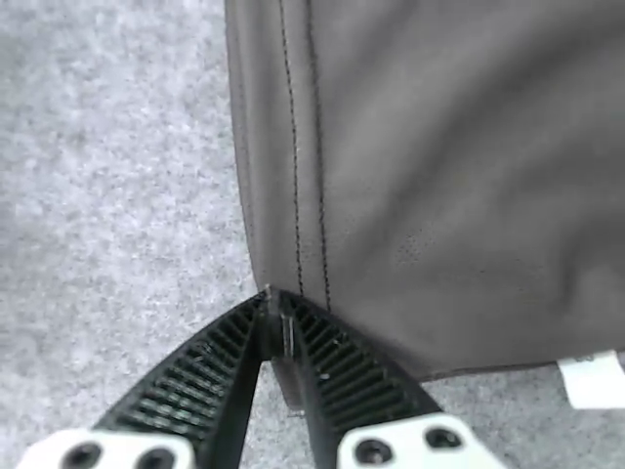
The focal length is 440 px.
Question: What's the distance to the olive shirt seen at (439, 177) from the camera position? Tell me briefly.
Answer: Measured from the camera, the olive shirt seen at (439, 177) is 115 millimeters away.

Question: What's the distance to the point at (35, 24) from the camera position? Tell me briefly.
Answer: Measured from the camera, the point at (35, 24) is 116 millimeters away.

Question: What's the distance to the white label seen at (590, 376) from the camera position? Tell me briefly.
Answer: Measured from the camera, the white label seen at (590, 376) is 129 millimeters away.

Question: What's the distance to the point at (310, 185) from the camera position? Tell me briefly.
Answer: Measured from the camera, the point at (310, 185) is 114 millimeters away.

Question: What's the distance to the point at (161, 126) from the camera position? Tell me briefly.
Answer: Measured from the camera, the point at (161, 126) is 121 millimeters away.

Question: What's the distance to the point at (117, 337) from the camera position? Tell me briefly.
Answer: Measured from the camera, the point at (117, 337) is 131 millimeters away.

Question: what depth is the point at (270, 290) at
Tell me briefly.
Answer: The point at (270, 290) sits 120 millimeters from the camera.

